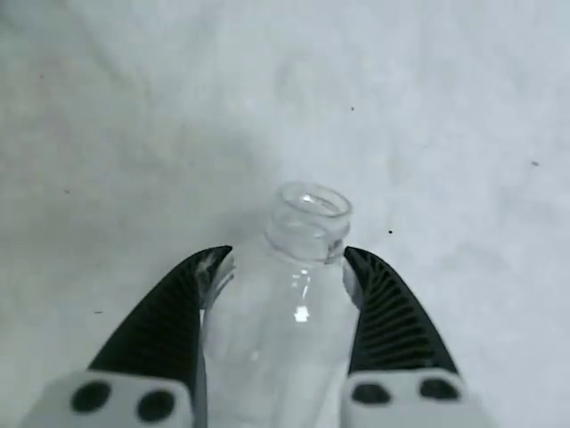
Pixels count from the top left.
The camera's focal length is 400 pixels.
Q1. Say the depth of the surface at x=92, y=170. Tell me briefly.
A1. Relative to the camera, the surface at x=92, y=170 sits at a depth of 5 inches.

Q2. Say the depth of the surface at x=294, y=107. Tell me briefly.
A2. Relative to the camera, the surface at x=294, y=107 sits at a depth of 5 inches.

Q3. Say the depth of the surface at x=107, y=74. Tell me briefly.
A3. Relative to the camera, the surface at x=107, y=74 sits at a depth of 5 inches.

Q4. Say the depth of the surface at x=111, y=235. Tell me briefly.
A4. Relative to the camera, the surface at x=111, y=235 sits at a depth of 5 inches.

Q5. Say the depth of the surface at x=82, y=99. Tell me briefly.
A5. Relative to the camera, the surface at x=82, y=99 sits at a depth of 5 inches.

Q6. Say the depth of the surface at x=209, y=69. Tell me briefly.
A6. Relative to the camera, the surface at x=209, y=69 sits at a depth of 5 inches.

